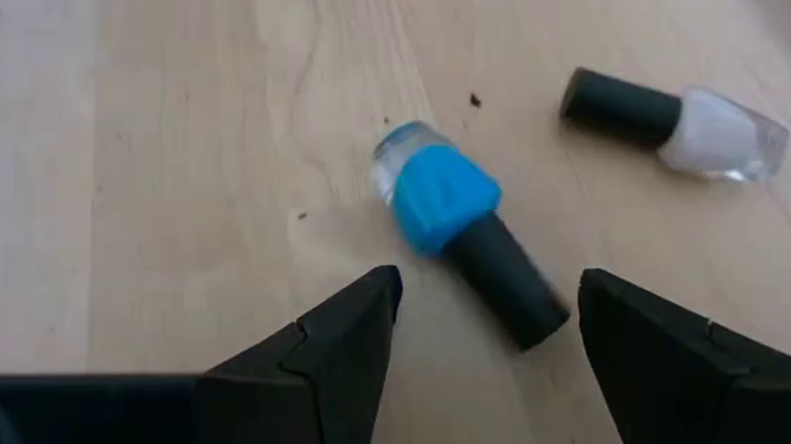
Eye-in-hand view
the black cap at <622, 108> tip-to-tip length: 3 cm.
